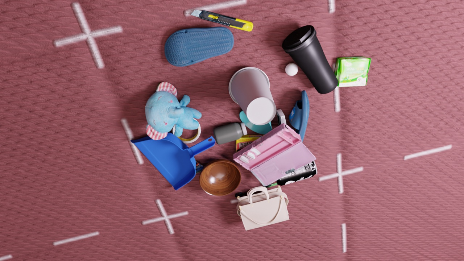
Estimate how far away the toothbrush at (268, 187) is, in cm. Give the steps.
Opposite edges: (234, 196), (278, 184)
Physical span parallel to the image plane ≈ 17.4 cm
Span in the image = √((278 − 234)² + (196 − 184)²) = 46 px
Focal length ≈ 330 px
Distance = focal length × physical span / span in the image = 330 × 17.4 / 46 = 124.8 cm
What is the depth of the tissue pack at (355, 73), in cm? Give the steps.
Opposite edges: (334, 71), (368, 71)
Physical span parallel to the image plane ≈ 11.1 cm
Span in the image = 368 − 334 = 34 px
Distance = focal length × physical span / span in the image = 330 × 11.1 / 34 = 107.7 cm
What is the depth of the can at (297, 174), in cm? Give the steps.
Opposite edges: (278, 185), (316, 166)
Physical span parallel to the image plane ≈ 15.3 cm
Span in the image = √((316 − 278)² + (185 − 166)²) = 42 px
Distance = focal length × physical span / span in the image = 330 × 15.3 / 42 = 120.2 cm
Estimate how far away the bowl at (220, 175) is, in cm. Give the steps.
Opposite edges: (199, 178), (241, 178)
Physical span parallel to the image plane ≈ 15.0 cm
Span in the image = 241 − 199 = 42 px
Distance = focal length × physical span / span in the image = 330 × 15.0 / 42 = 117.9 cm
